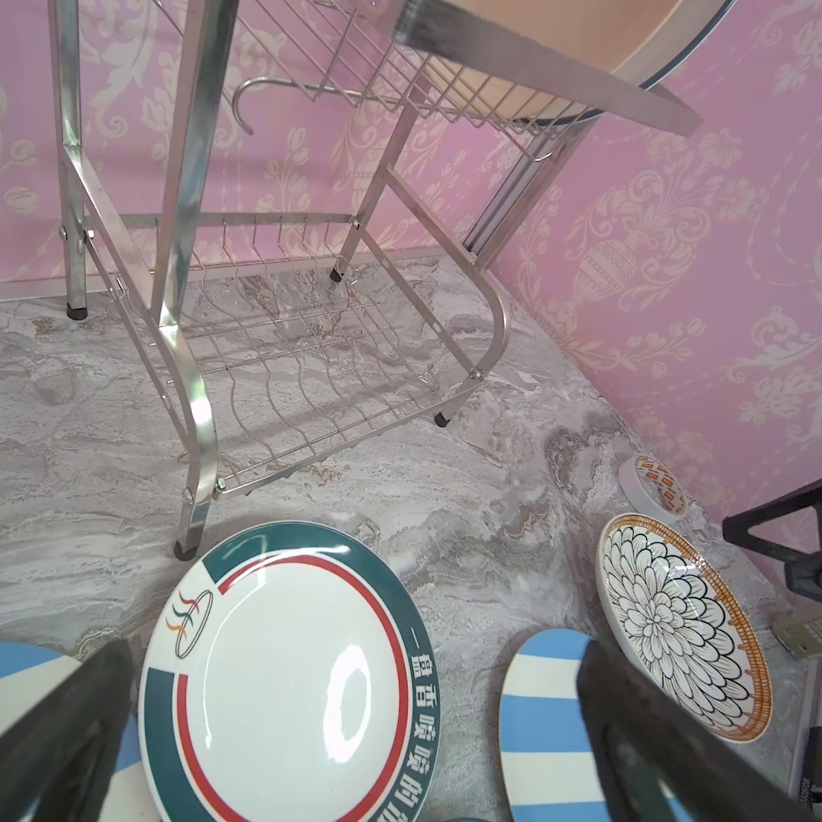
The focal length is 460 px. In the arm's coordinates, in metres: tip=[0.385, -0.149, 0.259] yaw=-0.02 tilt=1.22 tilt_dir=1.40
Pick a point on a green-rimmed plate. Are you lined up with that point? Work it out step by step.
Green-rimmed plate: pixel (288, 677)
Spot straight below the gripper: (181, 779)
Gap right in the picture ~ 0.061 m
Gap up in the picture ~ 0.054 m
Picture right, in the arm's axes = (cos(yaw), sin(yaw)) = (cos(-0.02), sin(-0.02)) = (1.000, -0.020)
Picture up, in the arm's axes = (-sin(yaw), cos(yaw)) = (0.020, 1.000)
Move = gap right * picture right + gap up * picture up = 0.061 * (1.000, -0.020) + 0.054 * (0.020, 1.000) = (0.062, 0.053) m
New position = tip + move = (0.385, -0.149) + (0.062, 0.053) = (0.447, -0.096) m
Length of the move = sqrt(0.062**2 + 0.053**2) = 0.082 m
Lined up (within 0.02 m)? 0.082 >= 0.02, so no
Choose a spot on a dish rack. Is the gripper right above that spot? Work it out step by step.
Dish rack: pixel (238, 320)
Spot straight below the gripper: (181, 779)
Gap right in the picture ~ -0.025 m, after correcting for the viewing angle (in raw pixels, the point is right of the landing spot)
Gap up in the picture ~ 0.367 m
Picture right, in the arm's axes = (cos(yaw), sin(yaw)) = (cos(-0.02), sin(-0.02)) = (1.000, -0.020)
Picture up, in the arm's axes = (-sin(yaw), cos(yaw)) = (0.020, 1.000)
Move = gap right * picture right + gap up * picture up = -0.025 * (1.000, -0.020) + 0.367 * (0.020, 1.000) = (-0.018, 0.367) m
New position = tip + move = (0.385, -0.149) + (-0.018, 0.367) = (0.367, 0.218) m
Length of the move = sqrt((-0.018)**2 + 0.367**2) = 0.367 m
Lined up (within 0.02 m)? 0.367 >= 0.02, so no
